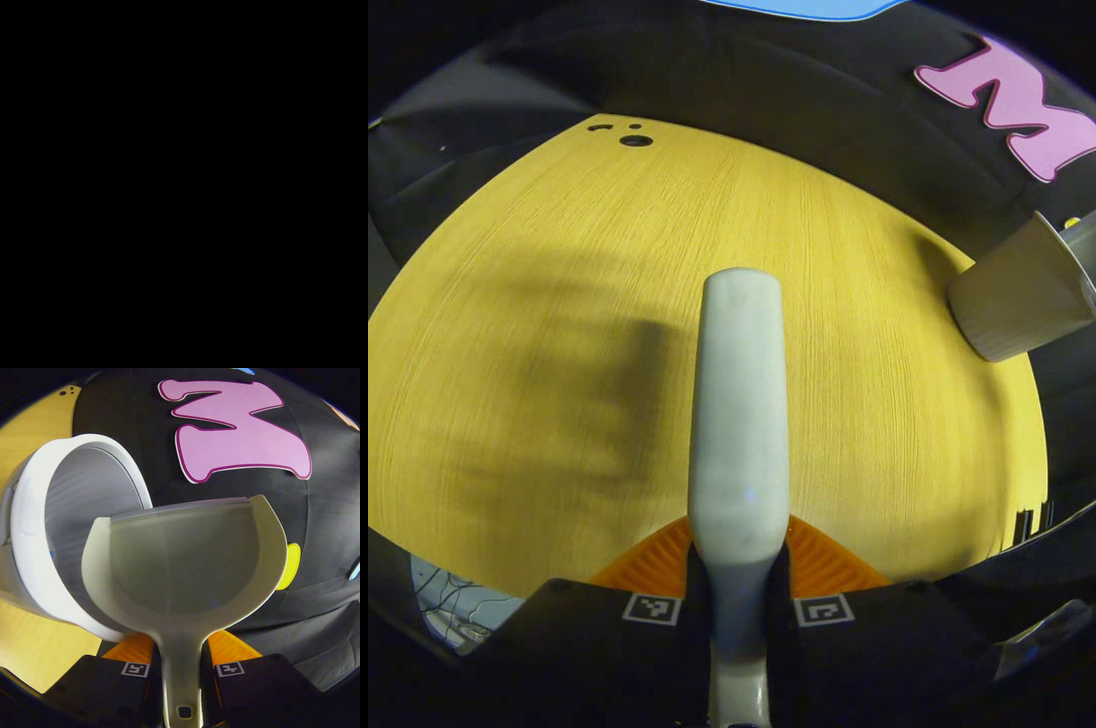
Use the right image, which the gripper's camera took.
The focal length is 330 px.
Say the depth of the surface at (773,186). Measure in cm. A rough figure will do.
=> Roughly 43 cm from the viewpoint.
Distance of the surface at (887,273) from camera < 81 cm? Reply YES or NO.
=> YES.
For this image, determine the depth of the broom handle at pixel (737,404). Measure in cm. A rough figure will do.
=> 12 cm from the camera.
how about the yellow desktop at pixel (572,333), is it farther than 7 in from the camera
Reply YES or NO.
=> YES.
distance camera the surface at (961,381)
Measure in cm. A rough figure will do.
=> 40 cm from the camera.
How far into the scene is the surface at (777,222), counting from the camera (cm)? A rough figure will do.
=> Somewhere near 39 cm.
